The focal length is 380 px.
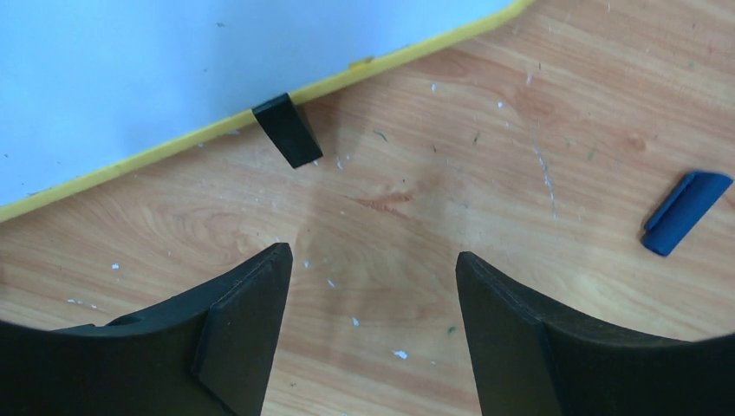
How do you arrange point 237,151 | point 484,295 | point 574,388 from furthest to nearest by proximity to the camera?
point 237,151, point 484,295, point 574,388

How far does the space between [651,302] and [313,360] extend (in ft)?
0.522

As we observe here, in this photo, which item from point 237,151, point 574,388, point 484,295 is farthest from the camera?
point 237,151

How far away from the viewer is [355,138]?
159 millimetres

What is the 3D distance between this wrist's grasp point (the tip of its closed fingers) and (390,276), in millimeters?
22

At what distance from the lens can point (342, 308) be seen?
0.553 ft

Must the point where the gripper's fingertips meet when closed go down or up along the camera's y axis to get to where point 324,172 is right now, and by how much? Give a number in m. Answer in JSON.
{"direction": "up", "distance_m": 0.035}

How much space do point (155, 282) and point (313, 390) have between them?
0.087 meters

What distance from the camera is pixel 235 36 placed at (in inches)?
4.17

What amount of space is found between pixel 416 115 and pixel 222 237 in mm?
99

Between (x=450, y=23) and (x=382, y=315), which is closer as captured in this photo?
(x=450, y=23)

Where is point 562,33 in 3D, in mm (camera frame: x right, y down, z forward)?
(79, -75, 156)

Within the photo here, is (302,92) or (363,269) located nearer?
(302,92)

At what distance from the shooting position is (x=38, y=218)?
0.523ft

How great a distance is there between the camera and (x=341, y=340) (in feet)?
0.559

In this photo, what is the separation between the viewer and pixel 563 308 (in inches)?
3.52

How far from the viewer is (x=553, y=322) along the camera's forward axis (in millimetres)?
78

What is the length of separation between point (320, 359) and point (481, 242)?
0.091 meters

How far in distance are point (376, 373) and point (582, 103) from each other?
15.1 centimetres

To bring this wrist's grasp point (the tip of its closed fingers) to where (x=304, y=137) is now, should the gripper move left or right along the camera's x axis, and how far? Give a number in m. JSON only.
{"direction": "left", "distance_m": 0.024}

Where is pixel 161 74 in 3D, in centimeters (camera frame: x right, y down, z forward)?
(-6.2, -4.0, 10.8)

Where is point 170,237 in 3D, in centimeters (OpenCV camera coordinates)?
(-8.9, 1.1, 16.2)

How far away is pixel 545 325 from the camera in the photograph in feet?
0.249

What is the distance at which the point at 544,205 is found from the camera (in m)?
0.165

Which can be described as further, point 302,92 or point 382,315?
point 382,315

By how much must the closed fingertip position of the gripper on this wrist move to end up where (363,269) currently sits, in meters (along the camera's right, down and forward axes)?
(-0.004, 0.007, 0.017)

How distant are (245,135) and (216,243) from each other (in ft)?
0.159
